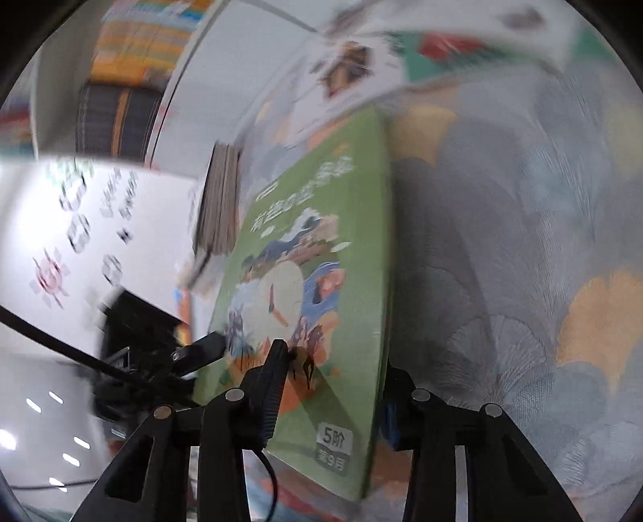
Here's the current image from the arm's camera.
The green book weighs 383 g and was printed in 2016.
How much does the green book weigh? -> The green book weighs 383 g.
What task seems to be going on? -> Picking up a green book.
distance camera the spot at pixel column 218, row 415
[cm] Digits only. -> 7.0
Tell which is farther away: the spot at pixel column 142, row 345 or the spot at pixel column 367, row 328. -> spot at pixel column 142, row 345
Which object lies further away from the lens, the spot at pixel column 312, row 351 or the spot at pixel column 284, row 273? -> spot at pixel column 284, row 273
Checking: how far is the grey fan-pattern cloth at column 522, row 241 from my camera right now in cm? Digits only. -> 8.1
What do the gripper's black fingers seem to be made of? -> They seem to be made of black plastic.
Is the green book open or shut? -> The green book is shut.
